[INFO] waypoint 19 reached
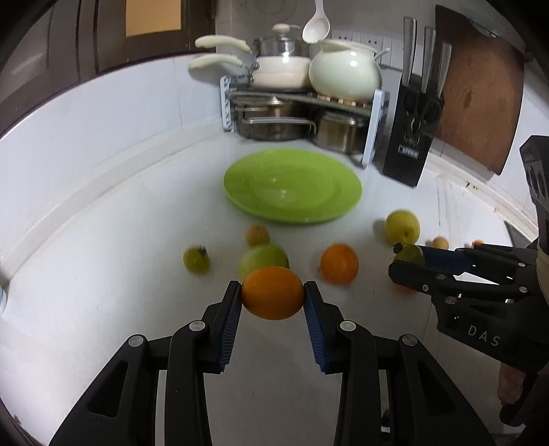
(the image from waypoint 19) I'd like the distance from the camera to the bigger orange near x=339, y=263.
0.190 meters, roughly.

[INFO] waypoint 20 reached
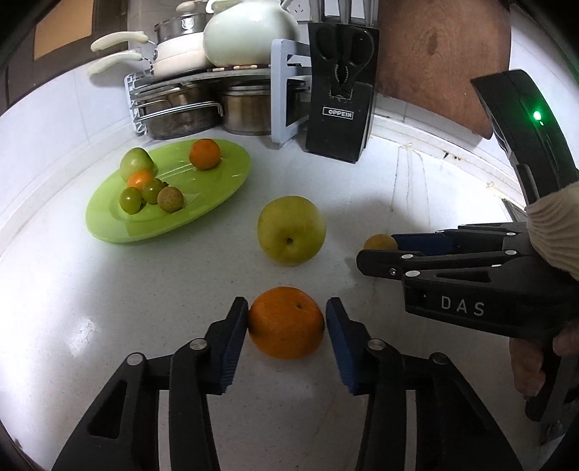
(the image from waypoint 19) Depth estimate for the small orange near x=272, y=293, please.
Around 0.106 meters.

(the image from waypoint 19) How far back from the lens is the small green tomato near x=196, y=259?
I'd estimate 0.205 meters.

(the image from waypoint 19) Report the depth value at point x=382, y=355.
About 0.060 meters from the camera.

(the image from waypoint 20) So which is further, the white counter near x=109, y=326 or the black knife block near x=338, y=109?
The black knife block is more distant.

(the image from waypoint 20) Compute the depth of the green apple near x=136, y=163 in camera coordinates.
It's 0.219 meters away.

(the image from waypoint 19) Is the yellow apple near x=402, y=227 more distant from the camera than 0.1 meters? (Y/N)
Y.

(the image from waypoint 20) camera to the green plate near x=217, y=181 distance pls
Roughly 0.234 meters.

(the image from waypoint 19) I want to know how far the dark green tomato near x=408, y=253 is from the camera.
0.143 meters or so.

